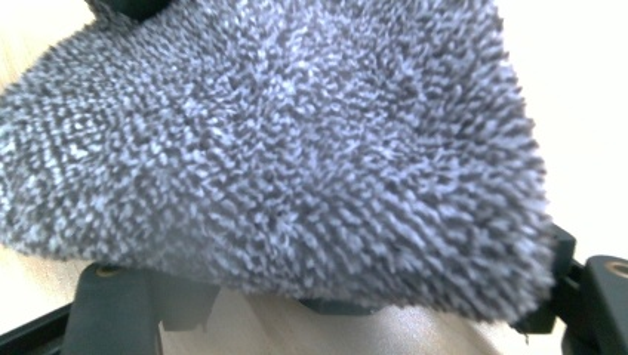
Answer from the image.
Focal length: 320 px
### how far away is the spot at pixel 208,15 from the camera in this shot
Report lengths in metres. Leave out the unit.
0.077

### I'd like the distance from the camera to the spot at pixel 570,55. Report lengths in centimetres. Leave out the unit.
14.9

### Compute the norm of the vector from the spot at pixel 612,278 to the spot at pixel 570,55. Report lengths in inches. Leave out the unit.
5.0

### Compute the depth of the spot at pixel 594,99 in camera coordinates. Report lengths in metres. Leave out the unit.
0.136

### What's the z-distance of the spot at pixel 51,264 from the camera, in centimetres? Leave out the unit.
10.2

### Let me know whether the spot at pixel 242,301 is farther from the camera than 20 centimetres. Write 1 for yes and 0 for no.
0

